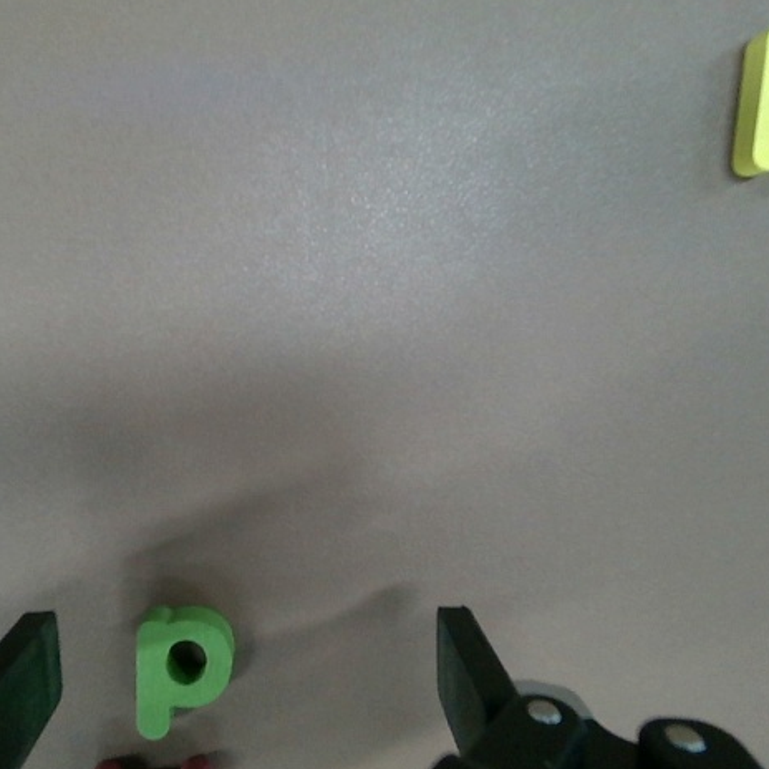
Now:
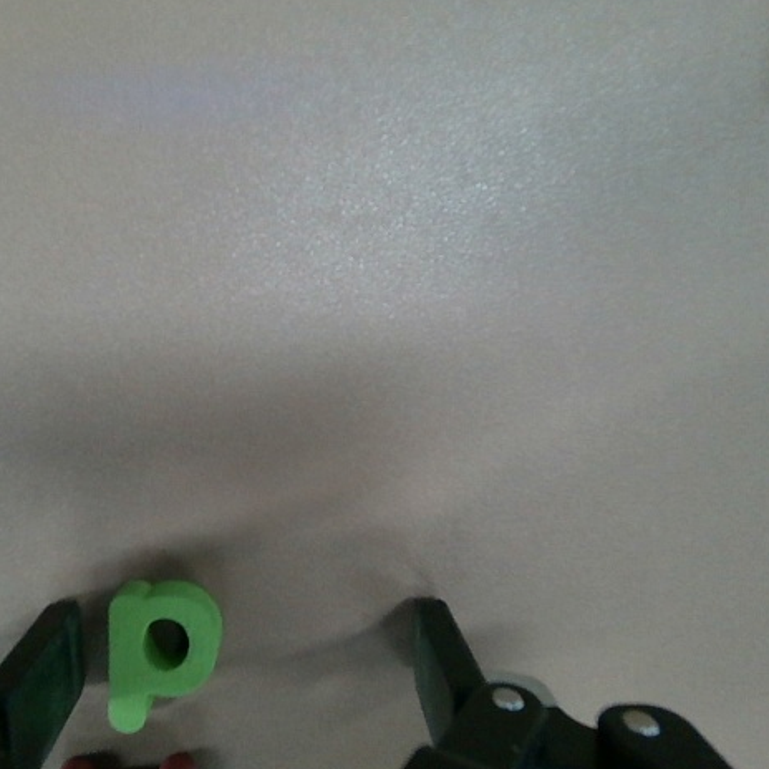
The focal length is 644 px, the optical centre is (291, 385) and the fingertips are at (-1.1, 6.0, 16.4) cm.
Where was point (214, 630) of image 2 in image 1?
[228, 649]
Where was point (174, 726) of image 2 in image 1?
[194, 730]
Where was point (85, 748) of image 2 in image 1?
[114, 752]
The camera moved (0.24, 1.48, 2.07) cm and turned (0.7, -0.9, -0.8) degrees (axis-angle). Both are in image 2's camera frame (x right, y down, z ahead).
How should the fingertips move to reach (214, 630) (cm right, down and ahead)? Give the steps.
Same point in image 1: (228, 649)
Lens distortion: small
Without the rotation = (228, 649) rotated by (-0.7, 0.9, 0.8) degrees = (234, 657)
Parallax in y = 657 - 630 = 27 px
Pixels from centre = 657 - 385 = 272 px
Depth = (focal length * move down - pixels from centre * move ahead) / parallax = (644 * 1.48 - 272 * 2.07) / 27 = (953.12 - 563.04) / 27 = 390.08 / 27 = 14.4 cm
Right of the camera = (x - centre x) * depth / focal length = (214 - 291) * 14.4 / 644 = -1.7 cm
Down from the camera = (y - centre y) * depth / focal length = (630 - 385) * 14.4 / 644 = 5.5 cm
From the fingertips = (right, down, depth) - fingertips = (-1.7, 5.5, 14.4) - (-1.1, 6.0, 16.4) = (-0.6, -0.5, -2.0) cm
If I closed now, would that point be between the fingertips? yes
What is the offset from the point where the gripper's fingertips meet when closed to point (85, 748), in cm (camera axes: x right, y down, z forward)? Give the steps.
Same point in image 1: (114, 752)
Lens distortion: small
Without the rotation = (114, 752) rotated by (-0.7, 0.9, 0.8) degrees = (118, 758)
Parallax in x = 118 - 85 = 33 px
Pixels from centre = 118 - 291 = -173 px
Depth = (focal length * move right - pixels from centre * move ahead) / parallax = (644 * 0.24 - (-173) * 2.07) / 33 = (154.56 - (-358.11)) / 33 = 512.67 / 33 = 15.5 cm
Right of the camera = (x - centre x) * depth / focal length = (85 - 291) * 15.5 / 644 = -5.0 cm
Down from the camera = (y - centre y) * depth / focal length = (748 - 385) * 15.5 / 644 = 8.7 cm
From the fingertips = (right, down, depth) - fingertips = (-5.0, 8.7, 15.5) - (-1.1, 6.0, 16.4) = (-3.9, 2.7, -0.9) cm
If I closed now, would that point be between the fingertips? no
